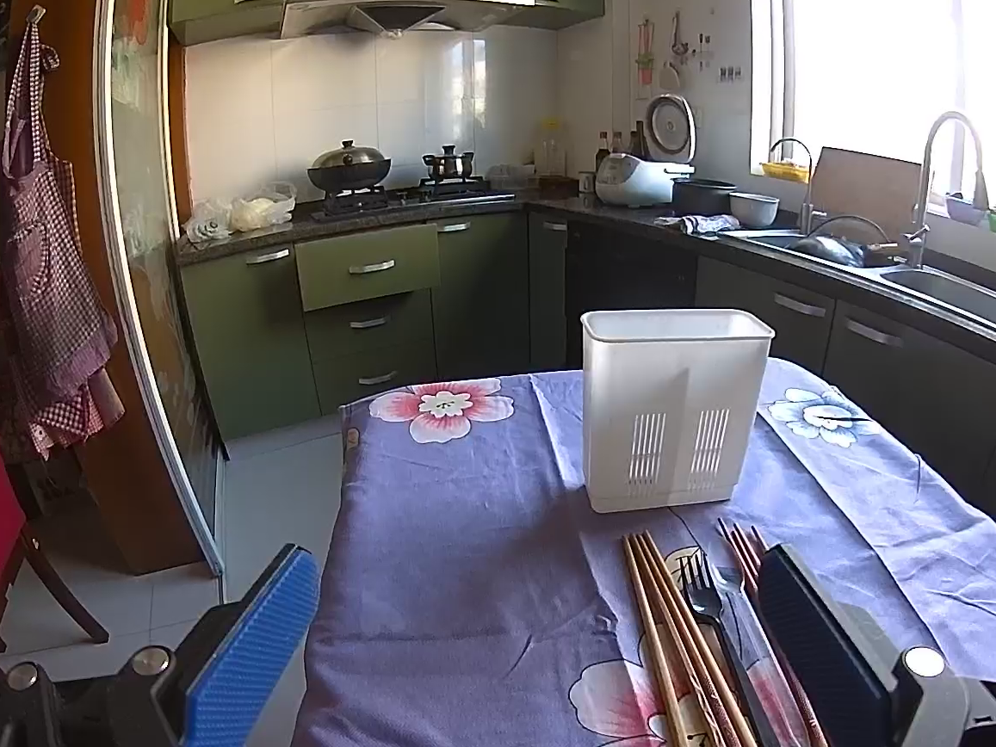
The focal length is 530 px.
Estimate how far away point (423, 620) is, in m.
0.338
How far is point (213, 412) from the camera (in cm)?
166.4
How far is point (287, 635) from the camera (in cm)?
8.9
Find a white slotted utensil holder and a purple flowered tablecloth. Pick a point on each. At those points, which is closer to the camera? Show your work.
White slotted utensil holder: at (674, 407), depth ≈ 39.2 cm
Purple flowered tablecloth: at (454, 614), depth ≈ 34.2 cm
Depths: 34.2 < 39.2
Closer: purple flowered tablecloth
